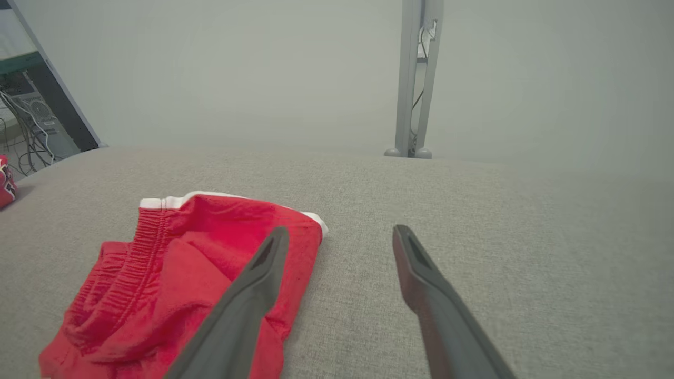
Prompt: Compute the depth of the spot at pixel column 405, row 109 in camera coordinates.
Response: approximately 59 cm

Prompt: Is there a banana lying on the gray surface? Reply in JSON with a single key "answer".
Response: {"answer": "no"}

Prompt: Straight-line distance, the spot at pixel column 436, row 218 to the spot at pixel column 331, row 338?
Response: approximately 15 cm

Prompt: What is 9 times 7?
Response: 63

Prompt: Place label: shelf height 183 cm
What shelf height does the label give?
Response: 183 cm

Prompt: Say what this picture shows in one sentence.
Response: A robot gripper is held over a gray surface where a crumpled red cloth item with white edging is lying.

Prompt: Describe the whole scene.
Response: A red fabric item with white trim lies on a gray textured surface, with two dark gripper fingers reaching in from the bottom. Behind it is a plain pale wall with a gray metal post in front of it. At the left edge there are some tangled cables and part of another red item.

